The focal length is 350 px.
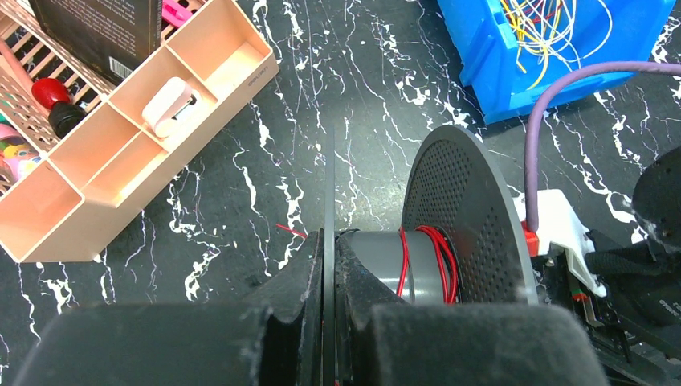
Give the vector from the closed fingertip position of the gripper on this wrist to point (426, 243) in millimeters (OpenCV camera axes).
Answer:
(50, 7, 33)

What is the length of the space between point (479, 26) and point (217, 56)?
29.5 centimetres

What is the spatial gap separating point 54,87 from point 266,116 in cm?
25.4

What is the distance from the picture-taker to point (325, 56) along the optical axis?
0.434 meters

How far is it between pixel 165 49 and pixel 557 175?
0.442 metres

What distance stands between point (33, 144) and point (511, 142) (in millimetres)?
503

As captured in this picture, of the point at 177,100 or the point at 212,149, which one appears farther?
the point at 212,149

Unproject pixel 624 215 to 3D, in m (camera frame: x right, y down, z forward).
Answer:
(0.316, 0.020, 0.373)

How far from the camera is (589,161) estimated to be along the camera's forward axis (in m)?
0.387

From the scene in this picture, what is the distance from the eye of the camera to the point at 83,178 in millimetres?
353

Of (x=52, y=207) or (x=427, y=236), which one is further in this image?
(x=52, y=207)

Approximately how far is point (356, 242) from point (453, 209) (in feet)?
0.167

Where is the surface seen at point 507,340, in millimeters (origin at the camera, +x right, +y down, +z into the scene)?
(16, 13, 31)

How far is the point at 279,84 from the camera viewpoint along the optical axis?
43.1 centimetres

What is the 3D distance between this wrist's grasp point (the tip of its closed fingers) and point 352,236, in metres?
0.038

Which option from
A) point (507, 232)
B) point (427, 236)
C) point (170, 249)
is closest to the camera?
point (507, 232)

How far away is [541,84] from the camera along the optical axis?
401mm

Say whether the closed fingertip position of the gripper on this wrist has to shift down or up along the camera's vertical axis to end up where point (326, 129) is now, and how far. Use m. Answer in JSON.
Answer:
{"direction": "up", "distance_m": 0.097}

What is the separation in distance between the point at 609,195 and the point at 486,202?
34.2 centimetres

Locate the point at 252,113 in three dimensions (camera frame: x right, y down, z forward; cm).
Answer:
(-10.0, -10.1, 42.6)

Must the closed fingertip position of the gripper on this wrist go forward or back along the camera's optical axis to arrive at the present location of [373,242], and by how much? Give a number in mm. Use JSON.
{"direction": "forward", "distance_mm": 32}

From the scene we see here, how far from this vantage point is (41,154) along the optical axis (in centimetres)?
33.3

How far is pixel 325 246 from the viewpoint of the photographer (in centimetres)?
11.4

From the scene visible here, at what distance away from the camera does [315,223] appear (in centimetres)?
39.4

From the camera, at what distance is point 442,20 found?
1.420 ft

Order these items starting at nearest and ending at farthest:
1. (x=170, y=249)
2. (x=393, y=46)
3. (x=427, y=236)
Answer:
(x=427, y=236) → (x=170, y=249) → (x=393, y=46)

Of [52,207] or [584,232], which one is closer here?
[584,232]
